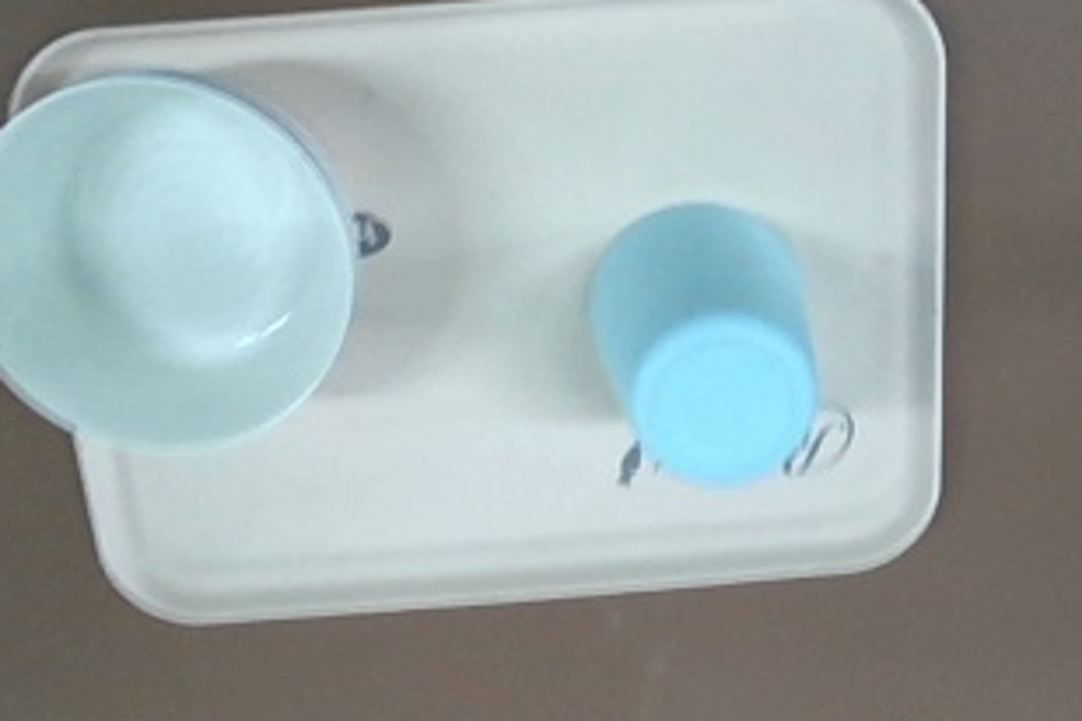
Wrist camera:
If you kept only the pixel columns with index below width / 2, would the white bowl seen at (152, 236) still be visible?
yes
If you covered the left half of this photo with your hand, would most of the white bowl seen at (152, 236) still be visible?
no
